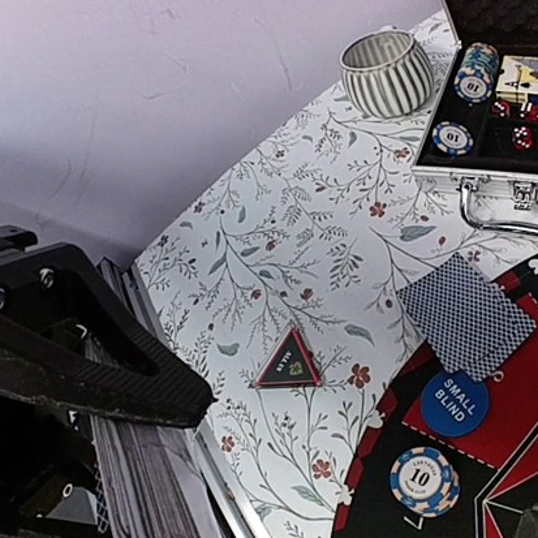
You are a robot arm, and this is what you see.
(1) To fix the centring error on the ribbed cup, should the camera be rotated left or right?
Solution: right
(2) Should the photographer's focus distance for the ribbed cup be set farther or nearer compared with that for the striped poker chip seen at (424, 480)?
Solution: farther
